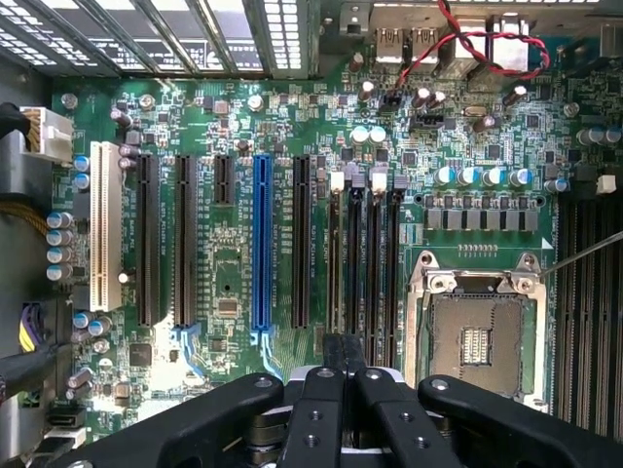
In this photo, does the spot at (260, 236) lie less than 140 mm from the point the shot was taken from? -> no
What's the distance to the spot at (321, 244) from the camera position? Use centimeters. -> Close to 20.8 cm.
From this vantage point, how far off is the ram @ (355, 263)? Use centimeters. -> Estimated at 20.6 cm.
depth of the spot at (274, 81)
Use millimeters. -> It's roughly 207 mm from the lens.
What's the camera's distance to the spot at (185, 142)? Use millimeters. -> It's 207 mm away.
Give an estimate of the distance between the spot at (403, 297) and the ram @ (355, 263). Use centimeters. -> Around 3.2 cm, point to point.
